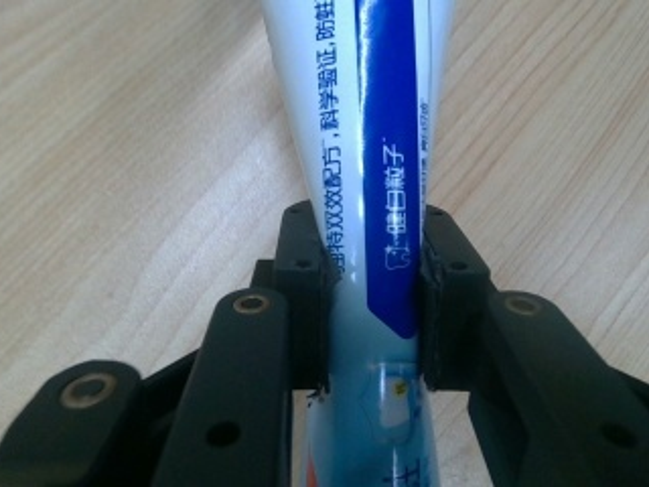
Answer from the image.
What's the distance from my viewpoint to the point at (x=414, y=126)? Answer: 3.4in or so.
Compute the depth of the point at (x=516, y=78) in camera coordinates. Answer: Approximately 6.6in.
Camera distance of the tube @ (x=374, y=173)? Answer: Looks like 3.4in.
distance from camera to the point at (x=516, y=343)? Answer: About 2.6in.
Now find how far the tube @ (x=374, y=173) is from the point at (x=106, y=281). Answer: About 4.4in, straight-line.
